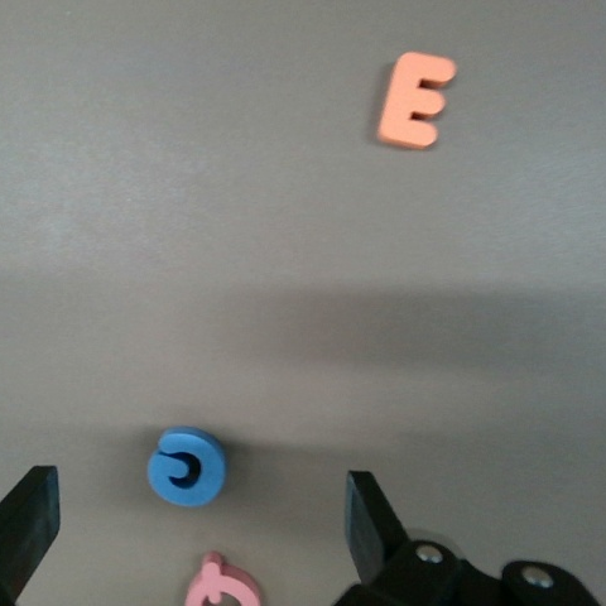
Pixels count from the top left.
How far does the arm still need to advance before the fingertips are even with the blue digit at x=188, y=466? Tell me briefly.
Approx. 1.5 inches.

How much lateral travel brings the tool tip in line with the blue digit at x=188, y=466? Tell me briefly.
0.3 inches left.

